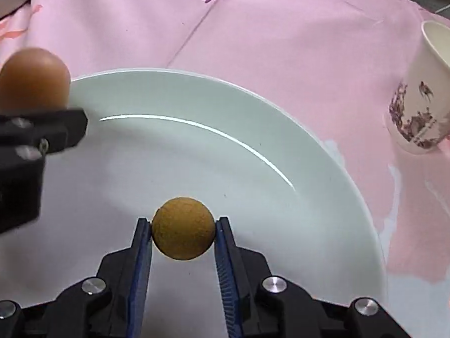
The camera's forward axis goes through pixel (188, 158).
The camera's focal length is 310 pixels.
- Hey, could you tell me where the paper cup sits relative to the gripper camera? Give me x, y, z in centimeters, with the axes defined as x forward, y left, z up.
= (13.9, -15.7, 4.2)
